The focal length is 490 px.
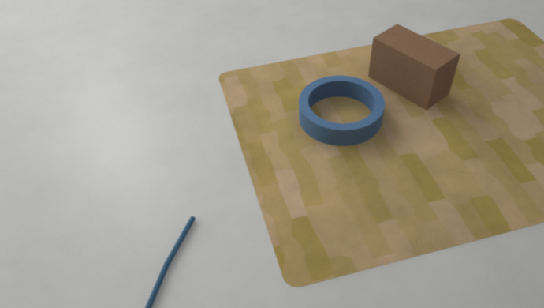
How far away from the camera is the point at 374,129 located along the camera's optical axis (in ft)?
1.78

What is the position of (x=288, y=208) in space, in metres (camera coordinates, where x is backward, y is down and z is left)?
(-0.483, 0.054, -0.017)

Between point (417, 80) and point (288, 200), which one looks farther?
point (417, 80)

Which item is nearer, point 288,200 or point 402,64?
point 288,200

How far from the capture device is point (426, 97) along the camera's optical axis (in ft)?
1.86

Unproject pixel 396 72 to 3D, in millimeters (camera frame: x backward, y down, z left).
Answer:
(-584, -97, -149)

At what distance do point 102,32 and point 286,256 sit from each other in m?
0.47

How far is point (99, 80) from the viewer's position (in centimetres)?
64.5

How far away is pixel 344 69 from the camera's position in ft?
2.10

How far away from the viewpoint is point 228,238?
0.46m

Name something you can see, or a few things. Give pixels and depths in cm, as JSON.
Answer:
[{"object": "box", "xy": [412, 65], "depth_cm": 56.0}]

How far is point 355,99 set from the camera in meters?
0.60

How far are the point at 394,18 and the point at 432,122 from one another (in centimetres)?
23.0

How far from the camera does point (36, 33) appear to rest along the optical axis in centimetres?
73.2

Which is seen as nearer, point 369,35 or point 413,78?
point 413,78

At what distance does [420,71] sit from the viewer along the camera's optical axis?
55.5cm

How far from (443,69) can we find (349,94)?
0.11 metres

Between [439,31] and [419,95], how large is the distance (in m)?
0.17
